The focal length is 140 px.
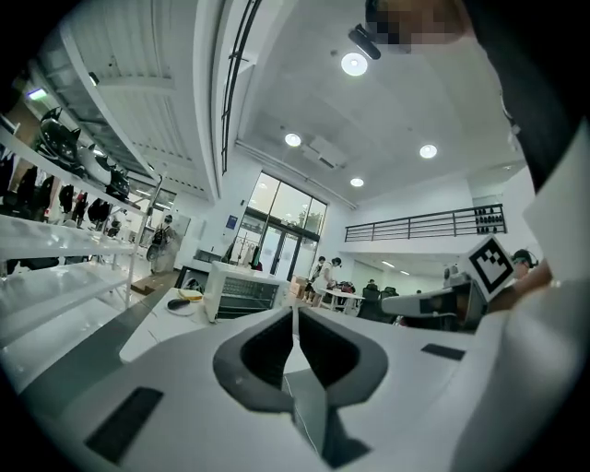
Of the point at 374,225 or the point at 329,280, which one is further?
the point at 374,225

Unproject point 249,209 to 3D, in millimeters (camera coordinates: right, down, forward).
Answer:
(-1697, -1105, 5098)

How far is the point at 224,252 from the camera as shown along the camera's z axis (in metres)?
4.444

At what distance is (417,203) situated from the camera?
4091 millimetres

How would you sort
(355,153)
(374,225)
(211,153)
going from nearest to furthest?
(211,153), (355,153), (374,225)

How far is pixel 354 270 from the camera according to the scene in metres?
6.509

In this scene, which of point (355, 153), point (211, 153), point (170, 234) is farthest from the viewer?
point (355, 153)

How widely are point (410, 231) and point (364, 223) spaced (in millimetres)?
2054

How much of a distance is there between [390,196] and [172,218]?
813.0cm

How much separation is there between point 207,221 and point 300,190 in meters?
4.101

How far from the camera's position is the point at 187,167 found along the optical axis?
8.598 ft

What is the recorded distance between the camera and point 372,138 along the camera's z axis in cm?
344.1

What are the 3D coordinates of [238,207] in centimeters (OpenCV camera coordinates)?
(-202.1, -112.2, 479.3)

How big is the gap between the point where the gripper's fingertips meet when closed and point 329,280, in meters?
3.617

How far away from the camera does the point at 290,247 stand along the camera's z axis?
228.39 inches

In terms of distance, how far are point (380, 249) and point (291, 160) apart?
5.104 meters

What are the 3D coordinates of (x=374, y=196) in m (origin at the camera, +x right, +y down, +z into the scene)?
(3.743, -1.948, 5.791)

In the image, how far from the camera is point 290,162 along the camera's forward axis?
551.1 cm

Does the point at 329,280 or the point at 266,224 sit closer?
the point at 329,280

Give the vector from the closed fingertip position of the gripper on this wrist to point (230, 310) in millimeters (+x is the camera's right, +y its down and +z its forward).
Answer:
(-354, 340, 568)

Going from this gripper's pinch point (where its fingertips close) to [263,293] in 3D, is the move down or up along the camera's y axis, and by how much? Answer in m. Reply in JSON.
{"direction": "down", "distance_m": 0.314}

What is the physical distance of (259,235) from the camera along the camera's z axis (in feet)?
17.040

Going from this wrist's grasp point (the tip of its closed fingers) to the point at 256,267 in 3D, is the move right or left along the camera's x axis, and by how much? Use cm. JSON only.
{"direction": "left", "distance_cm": 131.6}

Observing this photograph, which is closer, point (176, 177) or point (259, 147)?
point (176, 177)

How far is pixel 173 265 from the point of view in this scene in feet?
10.881

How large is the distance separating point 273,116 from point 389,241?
6.099m

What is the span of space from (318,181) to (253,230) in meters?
3.644
